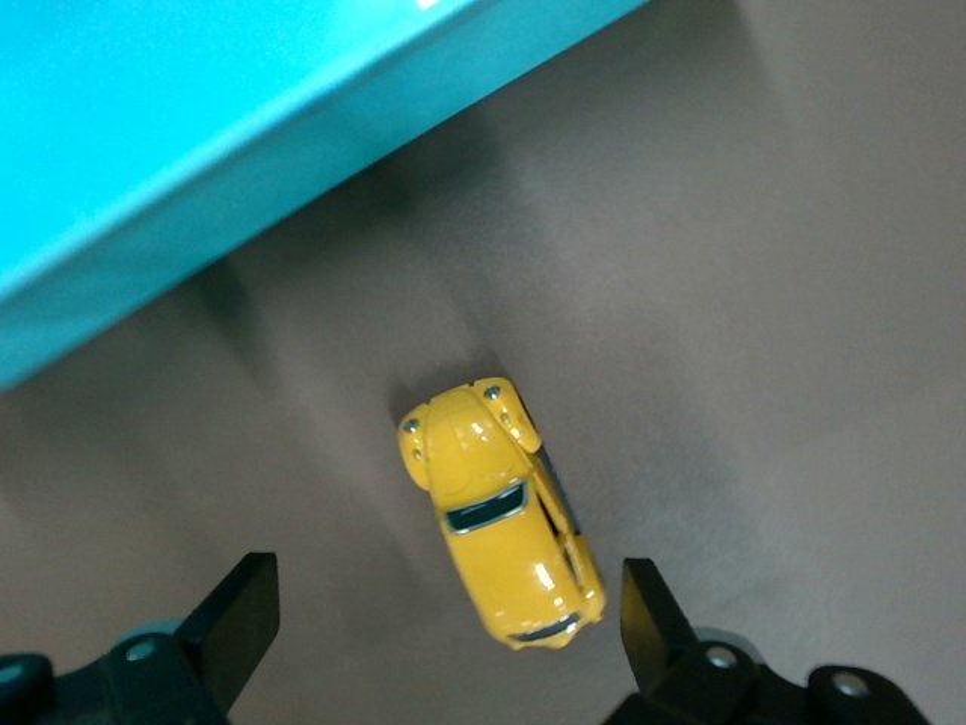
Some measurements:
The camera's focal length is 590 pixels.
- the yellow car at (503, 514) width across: 45 mm
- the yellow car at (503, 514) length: 99 mm
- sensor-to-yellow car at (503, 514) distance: 194 mm
